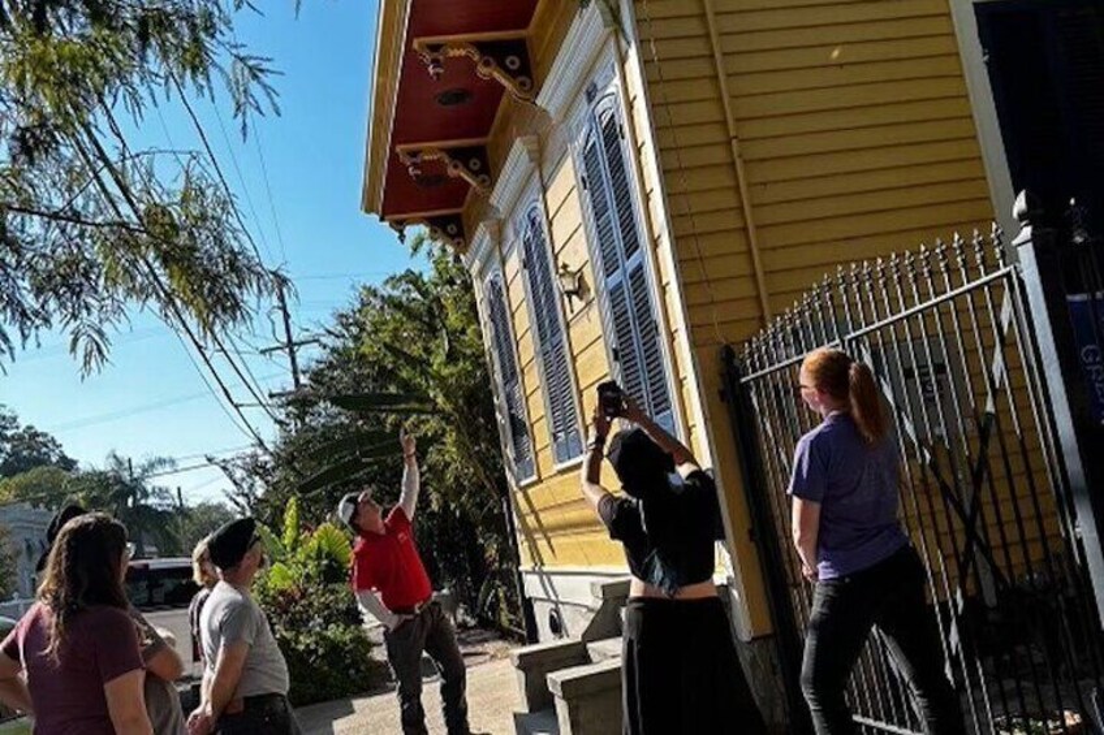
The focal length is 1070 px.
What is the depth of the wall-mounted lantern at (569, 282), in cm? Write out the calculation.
Opposite edges: (563, 263), (571, 301)
Real size ≈ 29.0 cm
Apparent size = √((571 − 563)² + (301 − 263)²) = 39 px
Depth = focal length × real size ÷ apparent size = 1070 × 29.0 ÷ 39 = 795.6 cm
